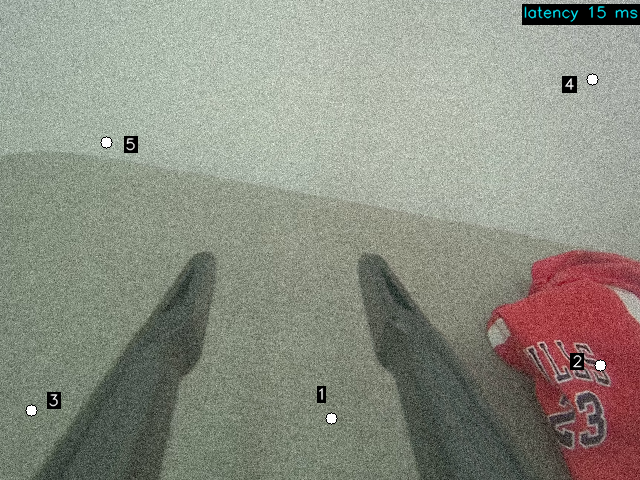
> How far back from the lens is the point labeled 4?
25.9 inches
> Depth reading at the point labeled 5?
23.3 inches
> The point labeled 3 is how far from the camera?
6.3 inches
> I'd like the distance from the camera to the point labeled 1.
8.0 inches
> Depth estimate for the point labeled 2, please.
8.5 inches
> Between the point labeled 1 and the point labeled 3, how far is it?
6.3 inches
